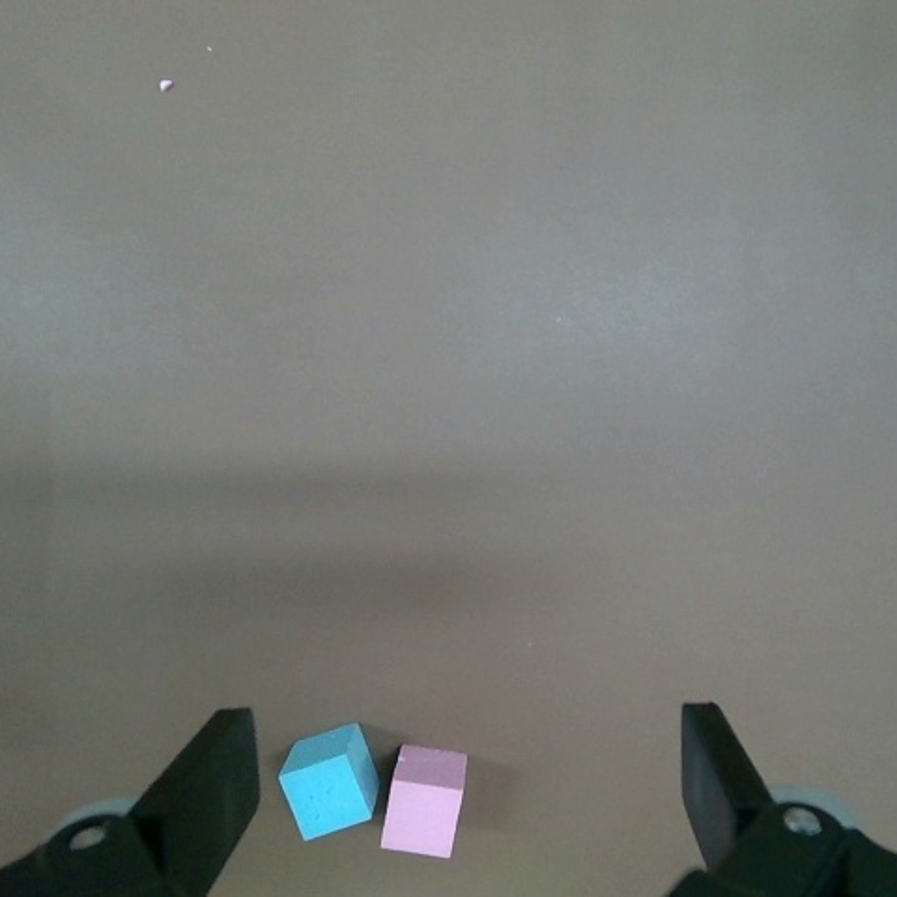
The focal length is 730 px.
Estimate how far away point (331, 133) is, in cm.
58.5
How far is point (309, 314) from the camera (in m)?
0.601
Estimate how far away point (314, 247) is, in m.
0.595
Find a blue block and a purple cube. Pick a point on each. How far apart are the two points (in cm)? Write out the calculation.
Blue block: at (329, 774), depth ≈ 58.5 cm
Purple cube: at (428, 776), depth ≈ 60.3 cm
Offset in the image plane ≈ 7.9 cm
Depth offset = 60.3 - 58.5 = 1.8 cm
Total distance = √(offset in the image plane² + depth offset²) = √(7.9² + 1.8²) = 8.1 cm
